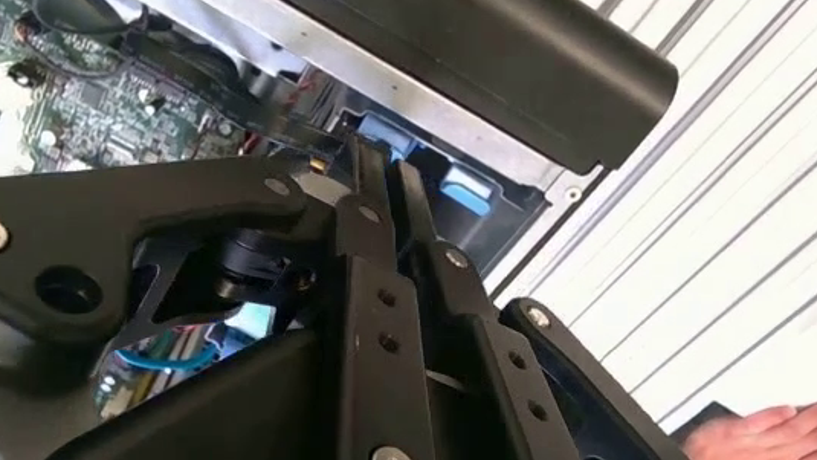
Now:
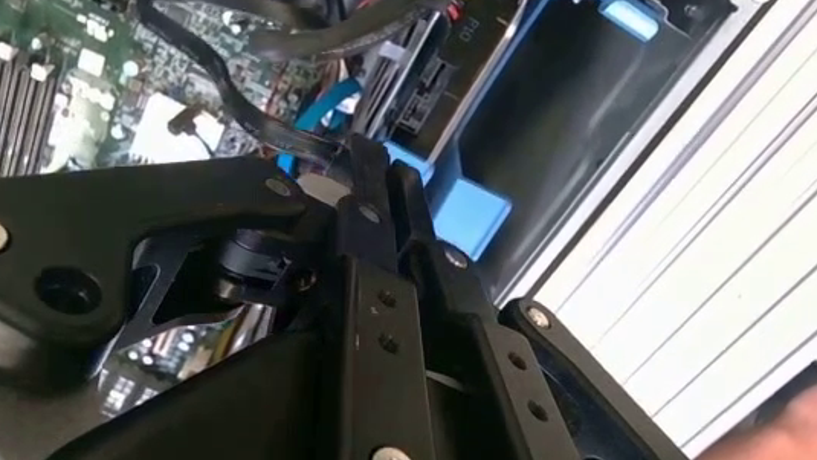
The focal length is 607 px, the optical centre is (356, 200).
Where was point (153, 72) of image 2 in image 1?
[71, 140]
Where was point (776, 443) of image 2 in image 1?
out of view
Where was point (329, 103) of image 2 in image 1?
hidden
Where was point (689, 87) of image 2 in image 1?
[517, 259]
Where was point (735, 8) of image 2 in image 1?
[550, 204]
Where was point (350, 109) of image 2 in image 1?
hidden
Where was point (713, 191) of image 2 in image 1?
[602, 270]
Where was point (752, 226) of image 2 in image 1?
[636, 302]
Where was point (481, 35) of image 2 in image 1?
hidden
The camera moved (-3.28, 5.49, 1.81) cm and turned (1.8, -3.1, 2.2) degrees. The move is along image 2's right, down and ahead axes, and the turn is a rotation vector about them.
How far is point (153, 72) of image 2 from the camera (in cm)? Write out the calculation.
Same point in image 1: (71, 140)
Lens distortion: small
Without the rotation = (71, 140) rotated by (-1.8, 3.1, -2.2) degrees = (109, 170)
Parallax in y = 170 - 72 = 98 px
Pixels from centre = 170 - 200 = -30 px
Depth = (focal length * move down - pixels from centre * move ahead) / parallax = (607 * 5.49 - (-30) * 1.81) / 98 = (3332.43 - (-54.3)) / 98 = 3386.73 / 98 = 34.6 cm
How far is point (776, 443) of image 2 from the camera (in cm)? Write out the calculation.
Same point in image 1: out of view, so can't triangulate
Estimated depth: about 60.0 cm
